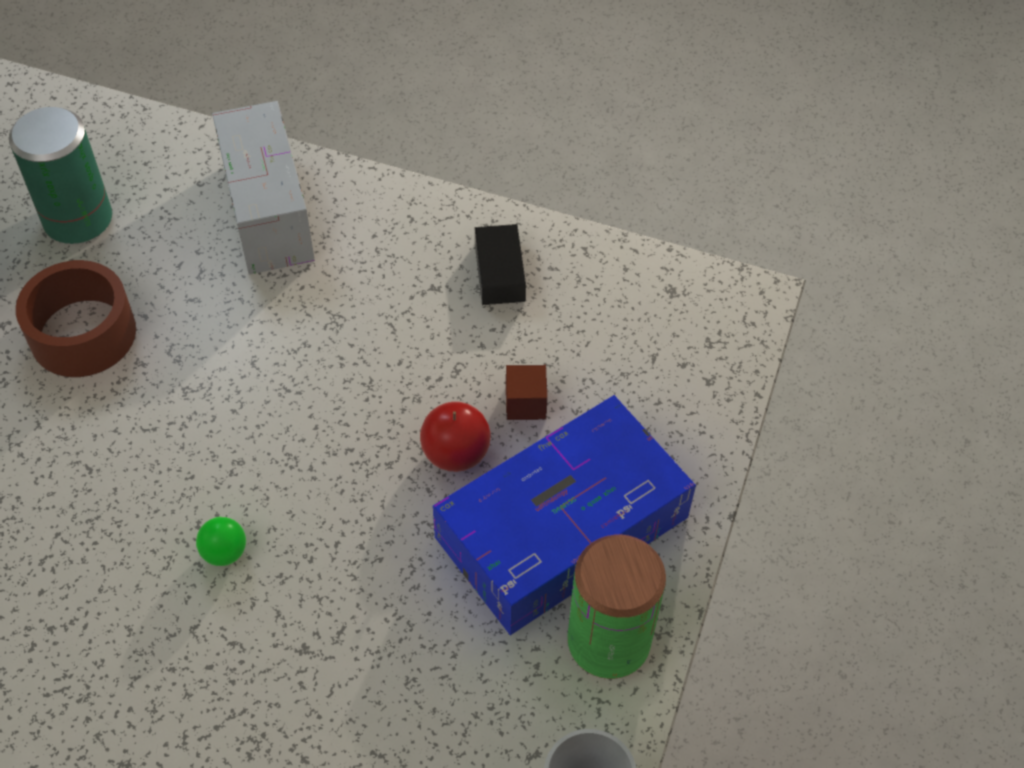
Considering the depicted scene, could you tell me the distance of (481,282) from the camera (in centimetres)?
128.3

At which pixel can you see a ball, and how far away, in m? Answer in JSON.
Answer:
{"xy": [221, 541], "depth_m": 1.120}

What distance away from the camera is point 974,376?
2.18 m

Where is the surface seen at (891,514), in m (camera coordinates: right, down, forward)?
(0.549, 0.189, 2.040)

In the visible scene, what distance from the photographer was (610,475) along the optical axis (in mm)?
1137

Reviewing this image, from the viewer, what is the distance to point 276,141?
1.31m

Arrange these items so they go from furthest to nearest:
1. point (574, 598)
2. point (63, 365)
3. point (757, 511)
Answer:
point (757, 511), point (63, 365), point (574, 598)

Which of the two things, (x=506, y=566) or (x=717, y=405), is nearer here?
(x=506, y=566)

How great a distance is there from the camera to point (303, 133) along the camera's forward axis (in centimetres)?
244.3

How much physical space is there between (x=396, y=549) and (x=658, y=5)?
1.74 m

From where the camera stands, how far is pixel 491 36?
101.77 inches

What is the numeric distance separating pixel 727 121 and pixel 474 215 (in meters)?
1.22

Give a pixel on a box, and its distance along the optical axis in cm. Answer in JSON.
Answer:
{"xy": [559, 510], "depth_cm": 111.8}

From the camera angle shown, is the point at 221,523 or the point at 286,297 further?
the point at 286,297

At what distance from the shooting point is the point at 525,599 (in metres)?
1.08

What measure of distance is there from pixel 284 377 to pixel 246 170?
7.77 inches

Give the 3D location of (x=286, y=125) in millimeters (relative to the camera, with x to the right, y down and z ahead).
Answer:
(-392, -450, 2453)

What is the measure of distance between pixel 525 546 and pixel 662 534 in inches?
5.26

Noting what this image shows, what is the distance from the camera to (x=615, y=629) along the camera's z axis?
101.9 centimetres
